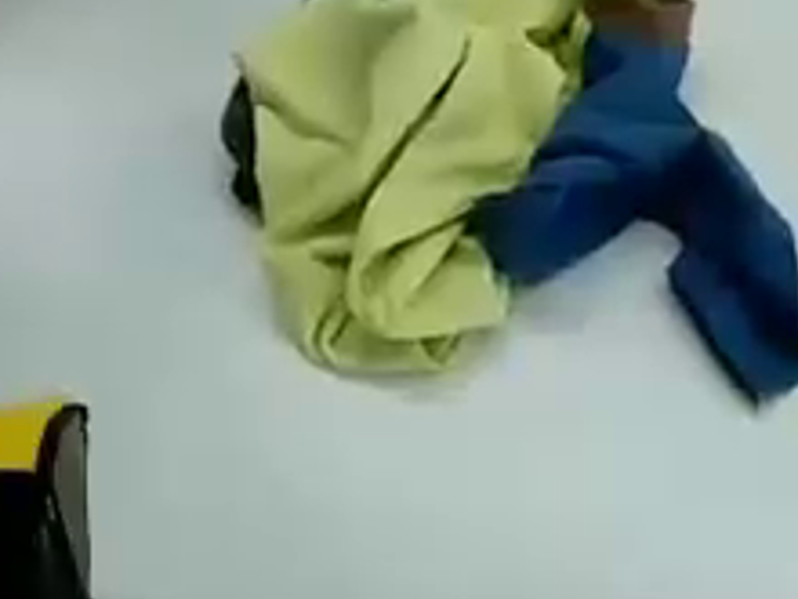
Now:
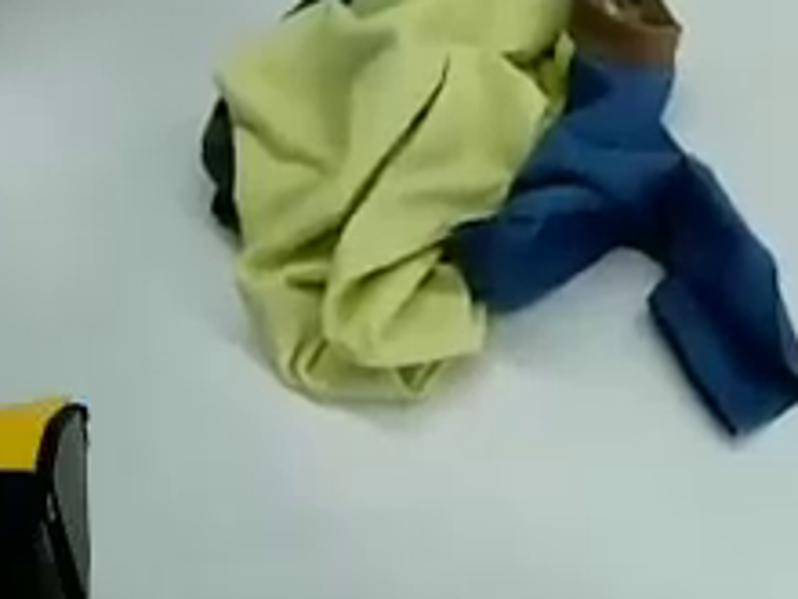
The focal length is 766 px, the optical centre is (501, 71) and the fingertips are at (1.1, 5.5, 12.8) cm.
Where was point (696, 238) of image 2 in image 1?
[715, 210]
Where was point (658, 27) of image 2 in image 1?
[672, 4]
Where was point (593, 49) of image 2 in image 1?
[608, 26]
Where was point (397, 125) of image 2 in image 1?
[418, 101]
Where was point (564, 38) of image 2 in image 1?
[580, 16]
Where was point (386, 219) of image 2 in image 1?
[409, 193]
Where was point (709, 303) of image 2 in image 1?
[729, 273]
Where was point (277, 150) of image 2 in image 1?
[299, 128]
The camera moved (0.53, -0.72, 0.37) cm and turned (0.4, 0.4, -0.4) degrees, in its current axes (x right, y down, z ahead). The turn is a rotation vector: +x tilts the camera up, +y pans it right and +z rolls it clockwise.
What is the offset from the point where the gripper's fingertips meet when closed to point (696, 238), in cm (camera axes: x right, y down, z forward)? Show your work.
Same point in image 1: (715, 210)
Lens distortion: too large to triangulate
Depth by eye ≈ 26.7 cm
Right of the camera ≈ 7.1 cm
Down from the camera ≈ 6.1 cm
Offset = (right, down, depth) - fingertips = (7.1, 6.1, 26.7) - (1.1, 5.5, 12.8) = (6.0, 0.6, 13.9) cm
Is that point where the fingertips would close? no
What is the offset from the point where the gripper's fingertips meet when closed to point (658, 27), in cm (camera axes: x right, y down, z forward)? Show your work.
Same point in image 1: (672, 4)
Lens distortion: small
Without the rotation = (672, 4) rotated by (-0.4, -0.4, 0.4) degrees = (667, 11)
Shift in y = 11 - 27 = -16 px
Pixels from centre = 11 - 71 = -60 px
Depth = (focal length * move down - pixels from centre * move ahead) / shift = (766 * (-0.72) - (-60) * 0.37) / (-16) = (-551.52 - (-22.2)) / (-16) = -529.32 / (-16) = 33.1 cm
Right of the camera ≈ 6.9 cm
Down from the camera ≈ -2.0 cm
Offset = (right, down, depth) - fingertips = (6.9, -2.0, 33.1) - (1.1, 5.5, 12.8) = (5.8, -7.5, 20.3) cm
Is that point where the fingertips would close? no
